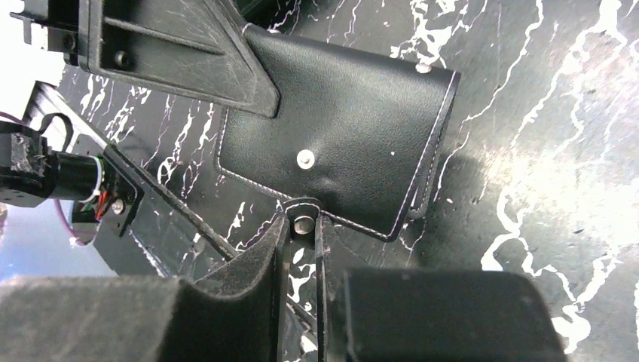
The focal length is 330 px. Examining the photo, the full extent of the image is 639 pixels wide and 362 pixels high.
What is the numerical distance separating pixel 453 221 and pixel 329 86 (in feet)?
0.449

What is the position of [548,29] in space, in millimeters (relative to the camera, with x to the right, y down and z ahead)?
(149, -102, 211)

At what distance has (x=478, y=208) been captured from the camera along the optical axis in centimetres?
21.8

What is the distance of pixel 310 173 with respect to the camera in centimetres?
15.5

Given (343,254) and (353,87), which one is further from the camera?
(353,87)

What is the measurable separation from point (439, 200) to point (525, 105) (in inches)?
3.25

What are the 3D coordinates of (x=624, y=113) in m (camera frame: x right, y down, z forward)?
(0.176, -0.041, 0.187)

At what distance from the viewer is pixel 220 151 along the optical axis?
170 mm

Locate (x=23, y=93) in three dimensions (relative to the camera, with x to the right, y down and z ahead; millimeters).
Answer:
(-553, -170, 604)

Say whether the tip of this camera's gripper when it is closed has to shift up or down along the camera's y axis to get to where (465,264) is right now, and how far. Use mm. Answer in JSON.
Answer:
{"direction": "down", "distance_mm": 36}

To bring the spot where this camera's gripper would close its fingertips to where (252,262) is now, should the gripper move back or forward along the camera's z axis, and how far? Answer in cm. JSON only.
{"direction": "back", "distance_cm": 5.8}

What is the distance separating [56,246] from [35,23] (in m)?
0.508

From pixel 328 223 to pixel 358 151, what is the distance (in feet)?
0.116

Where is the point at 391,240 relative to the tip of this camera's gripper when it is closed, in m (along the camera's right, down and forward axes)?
(0.041, 0.009, 0.003)

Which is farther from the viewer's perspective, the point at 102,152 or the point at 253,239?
the point at 102,152

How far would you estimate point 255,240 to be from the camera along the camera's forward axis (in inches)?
12.13

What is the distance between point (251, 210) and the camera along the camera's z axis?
0.315m

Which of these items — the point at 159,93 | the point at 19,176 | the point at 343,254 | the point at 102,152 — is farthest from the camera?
the point at 102,152

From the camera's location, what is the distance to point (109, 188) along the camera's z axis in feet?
1.438

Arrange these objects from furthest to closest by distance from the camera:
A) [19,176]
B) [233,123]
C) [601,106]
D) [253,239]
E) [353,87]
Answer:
[19,176]
[253,239]
[601,106]
[233,123]
[353,87]

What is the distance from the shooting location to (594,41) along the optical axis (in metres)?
0.198

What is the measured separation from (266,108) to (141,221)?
1.075 ft

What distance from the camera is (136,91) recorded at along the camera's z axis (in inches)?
17.58

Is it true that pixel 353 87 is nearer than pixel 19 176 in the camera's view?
Yes

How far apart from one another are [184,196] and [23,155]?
177 millimetres

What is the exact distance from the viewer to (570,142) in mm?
198

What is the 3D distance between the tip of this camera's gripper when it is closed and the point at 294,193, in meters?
0.017
